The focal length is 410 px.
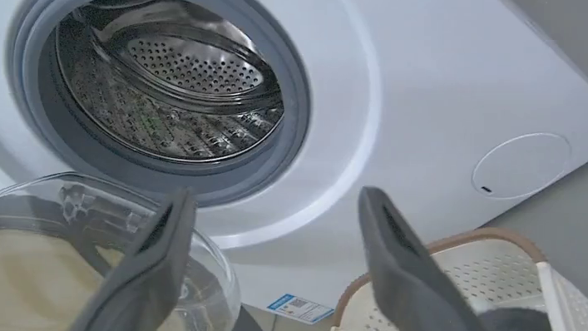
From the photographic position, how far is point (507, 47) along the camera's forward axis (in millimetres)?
397

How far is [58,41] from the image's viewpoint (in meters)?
0.432

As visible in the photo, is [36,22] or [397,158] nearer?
[36,22]

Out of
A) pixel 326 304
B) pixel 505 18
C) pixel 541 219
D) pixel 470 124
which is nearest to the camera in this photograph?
pixel 505 18

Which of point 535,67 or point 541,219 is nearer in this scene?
point 535,67

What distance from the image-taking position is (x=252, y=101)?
0.512 meters

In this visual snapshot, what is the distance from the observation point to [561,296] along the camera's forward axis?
0.357m

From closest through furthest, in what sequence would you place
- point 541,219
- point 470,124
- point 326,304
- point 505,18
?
point 505,18
point 470,124
point 541,219
point 326,304

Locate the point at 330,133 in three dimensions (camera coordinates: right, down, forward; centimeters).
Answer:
(4.3, -3.8, 49.1)

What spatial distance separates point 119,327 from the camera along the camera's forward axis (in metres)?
0.069

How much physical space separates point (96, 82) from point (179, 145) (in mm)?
136

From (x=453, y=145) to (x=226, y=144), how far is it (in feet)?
0.954

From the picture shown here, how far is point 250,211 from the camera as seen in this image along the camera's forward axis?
1.963 feet

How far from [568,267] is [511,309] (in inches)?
4.66

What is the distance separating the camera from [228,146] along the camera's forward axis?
57.1 cm

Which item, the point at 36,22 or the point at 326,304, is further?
the point at 326,304

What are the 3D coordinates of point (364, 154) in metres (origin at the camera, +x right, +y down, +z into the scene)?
(0.084, -0.014, 0.498)

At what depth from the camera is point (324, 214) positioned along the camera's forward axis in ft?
1.879

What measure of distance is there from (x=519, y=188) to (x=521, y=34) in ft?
0.723

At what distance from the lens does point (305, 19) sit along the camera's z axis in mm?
396

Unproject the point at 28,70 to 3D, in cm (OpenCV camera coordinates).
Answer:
(-29.0, -10.5, 42.8)

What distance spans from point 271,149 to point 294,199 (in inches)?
3.40

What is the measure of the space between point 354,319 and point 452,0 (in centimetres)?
42.0
